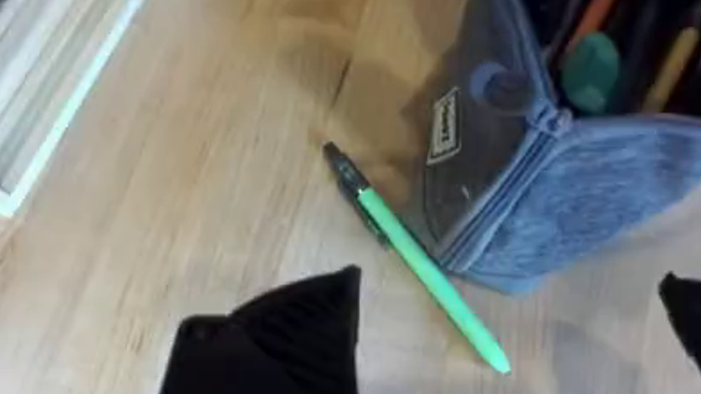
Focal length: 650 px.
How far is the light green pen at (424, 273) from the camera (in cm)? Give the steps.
Actual size ≈ 14.5 cm
Edges: (324, 150), (505, 372)
Size in the image = √((505 - 324)² + (372 - 150)²) = 286 px
Depth = focal length × actual size / size in the image = 650 × 14.5 / 286 = 33.0 cm
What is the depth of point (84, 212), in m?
0.344
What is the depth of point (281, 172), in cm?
34.7
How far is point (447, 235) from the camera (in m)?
0.289
